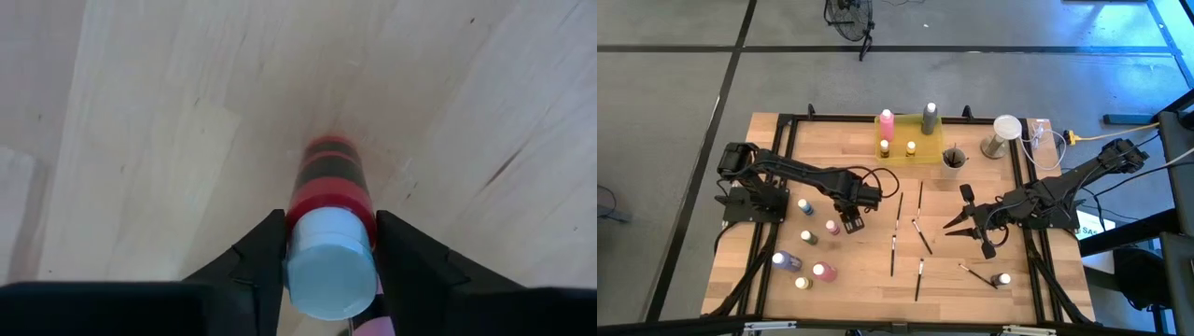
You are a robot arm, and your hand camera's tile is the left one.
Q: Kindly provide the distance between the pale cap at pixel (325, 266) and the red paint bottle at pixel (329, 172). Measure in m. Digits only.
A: 0.043
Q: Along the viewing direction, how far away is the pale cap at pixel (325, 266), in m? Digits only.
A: 0.082
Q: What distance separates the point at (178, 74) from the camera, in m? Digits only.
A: 0.162
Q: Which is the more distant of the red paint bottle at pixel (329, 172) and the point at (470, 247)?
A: point at (470, 247)
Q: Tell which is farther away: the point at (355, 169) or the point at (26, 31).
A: point at (26, 31)
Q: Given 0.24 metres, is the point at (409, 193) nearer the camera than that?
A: Yes.
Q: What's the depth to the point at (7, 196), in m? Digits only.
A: 0.197
